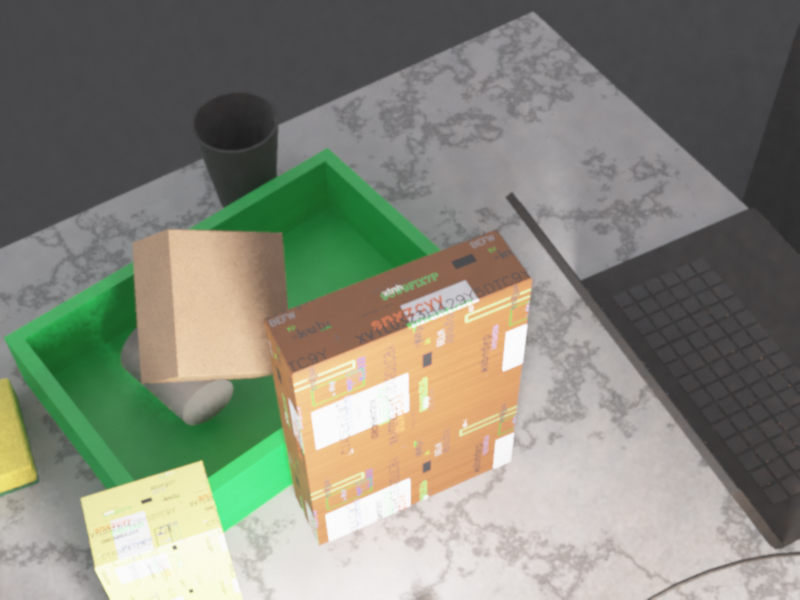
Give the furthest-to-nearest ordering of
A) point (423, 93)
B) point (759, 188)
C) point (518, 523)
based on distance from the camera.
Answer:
point (759, 188)
point (423, 93)
point (518, 523)

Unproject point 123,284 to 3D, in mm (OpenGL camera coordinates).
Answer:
(-268, 15, -1154)

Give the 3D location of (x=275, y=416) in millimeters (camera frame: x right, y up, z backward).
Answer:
(-119, -111, -1139)

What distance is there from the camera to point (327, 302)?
2.883ft

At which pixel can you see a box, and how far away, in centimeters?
(160,539), 88.7 centimeters

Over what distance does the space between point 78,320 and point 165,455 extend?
0.514 feet

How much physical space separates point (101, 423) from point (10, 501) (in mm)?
108

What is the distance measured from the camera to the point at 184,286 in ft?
3.31

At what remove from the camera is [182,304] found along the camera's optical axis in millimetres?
1006

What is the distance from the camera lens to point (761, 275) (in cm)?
122.2

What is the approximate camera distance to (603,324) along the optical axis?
96.8cm

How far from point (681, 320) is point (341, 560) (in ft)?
1.36

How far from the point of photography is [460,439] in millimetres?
1030

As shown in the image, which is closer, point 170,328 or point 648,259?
point 170,328

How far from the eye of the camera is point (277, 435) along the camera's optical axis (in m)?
1.04

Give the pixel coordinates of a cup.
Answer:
[237, 131]

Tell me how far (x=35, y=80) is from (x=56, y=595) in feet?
5.60

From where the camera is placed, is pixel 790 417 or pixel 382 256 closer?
pixel 790 417

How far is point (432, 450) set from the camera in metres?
1.02
